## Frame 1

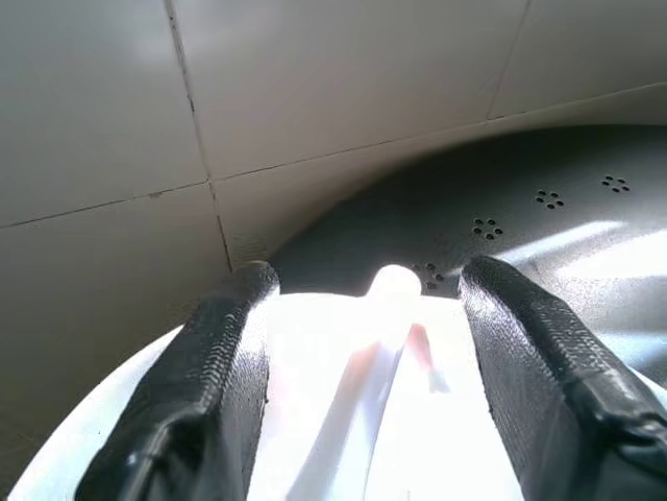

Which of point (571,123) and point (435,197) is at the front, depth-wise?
point (435,197)

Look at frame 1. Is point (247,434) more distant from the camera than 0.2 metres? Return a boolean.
False

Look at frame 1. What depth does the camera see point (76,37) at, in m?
0.155

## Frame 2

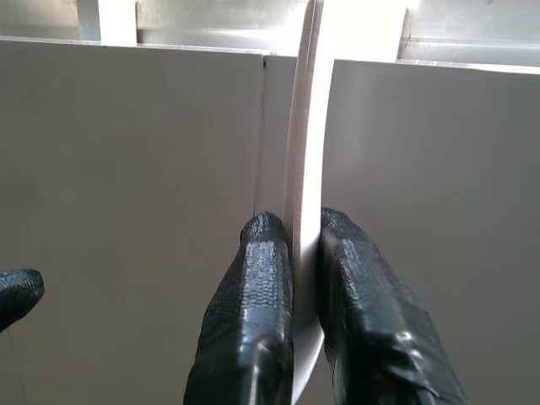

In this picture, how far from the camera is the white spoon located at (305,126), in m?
0.086

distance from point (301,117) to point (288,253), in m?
0.034

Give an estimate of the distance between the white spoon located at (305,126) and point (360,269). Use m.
0.039

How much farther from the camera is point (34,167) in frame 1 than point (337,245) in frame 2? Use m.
0.111

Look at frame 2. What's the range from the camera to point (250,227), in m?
0.080

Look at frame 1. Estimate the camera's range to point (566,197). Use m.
0.262

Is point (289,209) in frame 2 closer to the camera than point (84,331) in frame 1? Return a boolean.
True

